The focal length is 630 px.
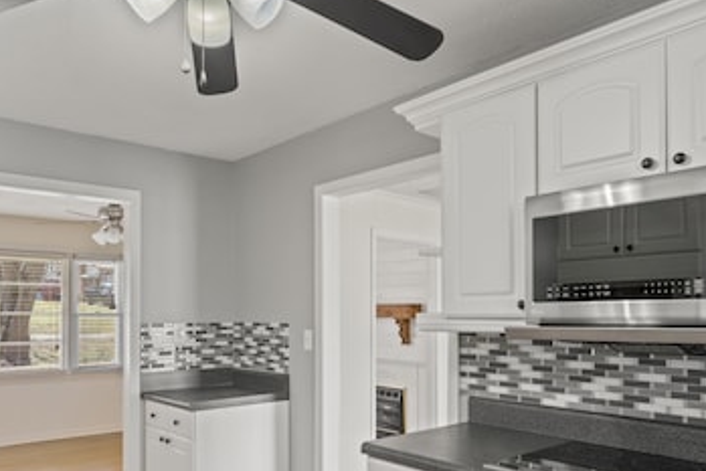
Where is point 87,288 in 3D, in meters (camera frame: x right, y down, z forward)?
(-2.88, 0.59, 6.79)

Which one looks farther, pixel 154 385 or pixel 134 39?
pixel 154 385

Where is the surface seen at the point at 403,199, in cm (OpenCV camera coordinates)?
(35, -24, 445)

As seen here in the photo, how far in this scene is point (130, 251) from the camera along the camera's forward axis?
368 cm

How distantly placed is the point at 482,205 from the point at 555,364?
0.65 meters

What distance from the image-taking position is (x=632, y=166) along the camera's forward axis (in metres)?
1.84

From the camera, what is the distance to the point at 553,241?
197 centimetres

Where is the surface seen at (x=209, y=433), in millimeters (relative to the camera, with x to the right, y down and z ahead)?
(-757, 1049, 3220)

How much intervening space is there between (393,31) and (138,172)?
2.60 metres

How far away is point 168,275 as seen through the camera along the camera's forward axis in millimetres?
3811

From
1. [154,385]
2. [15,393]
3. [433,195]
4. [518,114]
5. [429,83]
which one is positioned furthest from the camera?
[15,393]

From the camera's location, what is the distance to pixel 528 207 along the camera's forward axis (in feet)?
6.68

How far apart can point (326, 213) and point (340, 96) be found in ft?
2.25

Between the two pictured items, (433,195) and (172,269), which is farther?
(433,195)

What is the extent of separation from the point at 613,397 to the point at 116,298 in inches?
237

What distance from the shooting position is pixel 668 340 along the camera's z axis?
5.42 feet

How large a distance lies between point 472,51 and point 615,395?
143 centimetres

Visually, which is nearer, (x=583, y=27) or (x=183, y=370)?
(x=583, y=27)

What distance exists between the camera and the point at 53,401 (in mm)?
6298

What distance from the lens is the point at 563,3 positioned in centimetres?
226

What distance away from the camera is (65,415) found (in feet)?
20.8

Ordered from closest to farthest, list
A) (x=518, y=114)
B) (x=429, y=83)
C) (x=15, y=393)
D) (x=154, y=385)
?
(x=518, y=114) → (x=429, y=83) → (x=154, y=385) → (x=15, y=393)

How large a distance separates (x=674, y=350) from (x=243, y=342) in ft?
8.63
